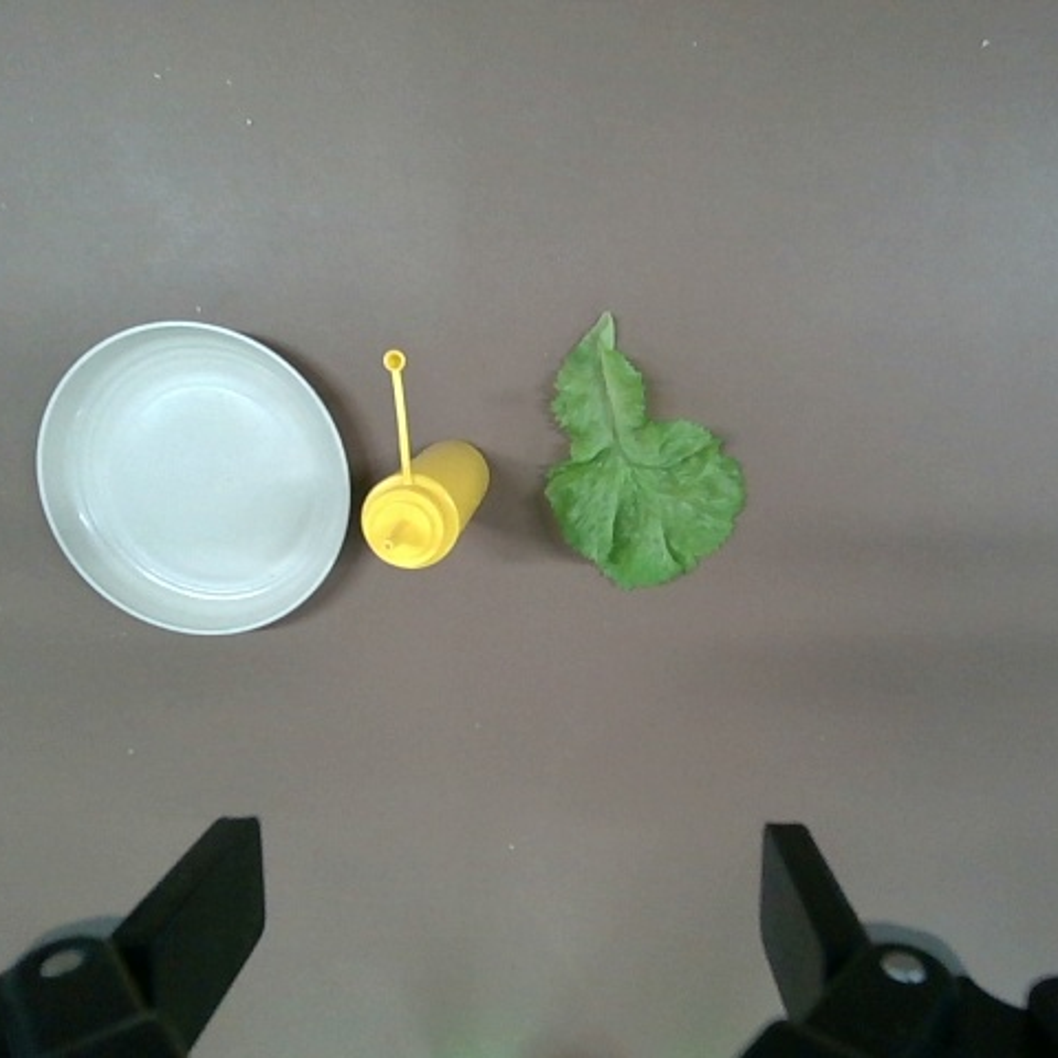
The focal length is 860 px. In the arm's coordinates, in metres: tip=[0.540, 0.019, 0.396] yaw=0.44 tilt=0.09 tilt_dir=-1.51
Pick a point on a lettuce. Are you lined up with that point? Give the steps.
Lettuce: pixel (646, 494)
Spot straight below the gripper: (571, 510)
Error right in the image ≈ 0.048 m
Error up in the image ≈ 0.007 m
Image right, in the arm's axes = (cos(yaw), sin(yaw)) = (cos(0.44), sin(0.44)) = (0.905, 0.426)
Image up, in the arm's axes = (-sin(yaw), cos(yaw)) = (-0.426, 0.905)
Move = error right · image right + error up · image up = 0.048 · (0.905, 0.426) + 0.007 · (-0.426, 0.905) = (0.040, 0.027) m
Target = tip + move = (0.540, 0.019) + (0.040, 0.027) = (0.580, 0.046) m
Length of the move = √(0.040² + 0.027²) = 0.048 m
Lined up (within 0.02 m)? 0.048 ≥ 0.02, so no
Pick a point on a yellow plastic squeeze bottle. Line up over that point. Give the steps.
Yellow plastic squeeze bottle: pixel (417, 512)
Spot straight below the gripper: (571, 510)
Error right in the image ≈ -0.068 m
Error up in the image ≈ 0.022 m
Image right, in the arm's axes = (cos(yaw), sin(yaw)) = (cos(0.44), sin(0.44)) = (0.905, 0.426)
Image up, in the arm's axes = (-sin(yaw), cos(yaw)) = (-0.426, 0.905)
Move = error right · image right + error up · image up = -0.068 · (0.905, 0.426) + 0.022 · (-0.426, 0.905) = (-0.071, -0.009) m
Target = tip + move = (0.540, 0.019) + (-0.071, -0.009) = (0.469, 0.010) m
Length of the move = √((-0.071)² + (-0.009)²) = 0.072 m
Already lined up (within 0.02 m)? 0.072 ≥ 0.02, so no
